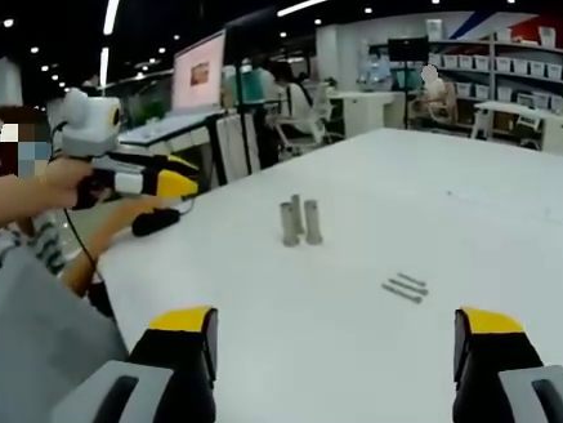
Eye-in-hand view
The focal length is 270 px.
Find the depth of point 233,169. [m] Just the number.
2.257

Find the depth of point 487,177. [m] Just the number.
0.523

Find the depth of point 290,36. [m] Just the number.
5.896

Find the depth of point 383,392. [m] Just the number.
0.180

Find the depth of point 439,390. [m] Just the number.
0.164

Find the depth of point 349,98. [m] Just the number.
3.425

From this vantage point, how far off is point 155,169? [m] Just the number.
0.294

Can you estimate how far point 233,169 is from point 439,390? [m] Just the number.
2.216

